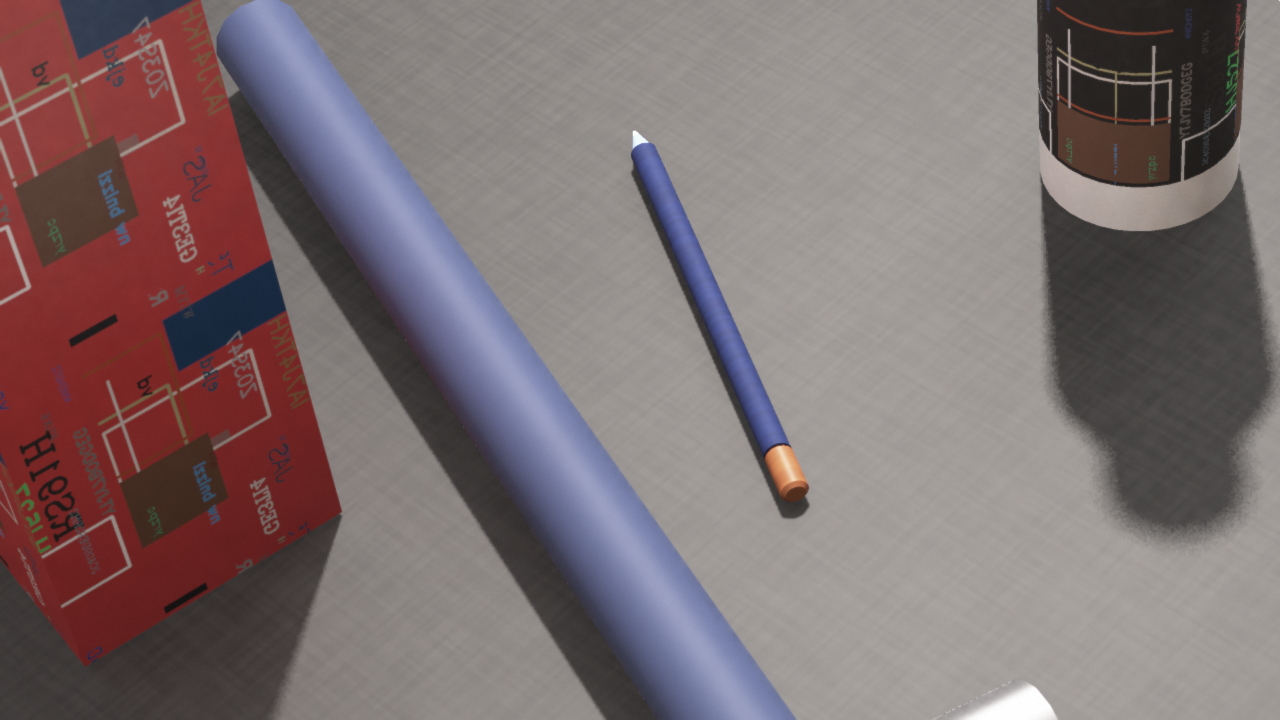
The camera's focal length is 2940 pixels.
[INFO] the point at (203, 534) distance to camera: 26.6 inches
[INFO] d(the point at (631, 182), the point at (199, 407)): 6.4 inches
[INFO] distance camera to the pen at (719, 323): 28.4 inches
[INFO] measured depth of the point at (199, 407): 25.7 inches
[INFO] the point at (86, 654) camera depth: 26.5 inches
